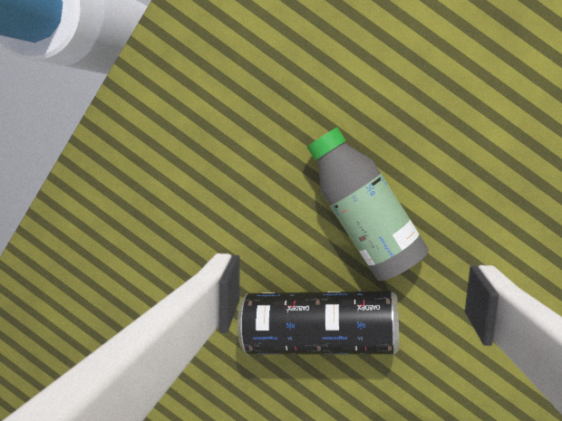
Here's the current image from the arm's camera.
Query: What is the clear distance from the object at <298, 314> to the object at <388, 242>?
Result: 0.4 inches.
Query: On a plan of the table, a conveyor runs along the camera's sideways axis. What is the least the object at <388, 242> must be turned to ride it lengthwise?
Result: 57°.
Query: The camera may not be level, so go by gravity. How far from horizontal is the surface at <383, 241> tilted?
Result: 1°.
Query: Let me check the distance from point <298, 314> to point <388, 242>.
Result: 3.8 inches.
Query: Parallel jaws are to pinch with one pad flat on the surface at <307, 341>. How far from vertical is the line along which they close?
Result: 16°.
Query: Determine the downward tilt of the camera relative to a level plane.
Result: 76°.
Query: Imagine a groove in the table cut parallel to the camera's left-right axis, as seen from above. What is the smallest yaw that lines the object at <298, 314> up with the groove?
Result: 4°.
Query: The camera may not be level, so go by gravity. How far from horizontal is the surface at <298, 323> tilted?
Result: 19°.
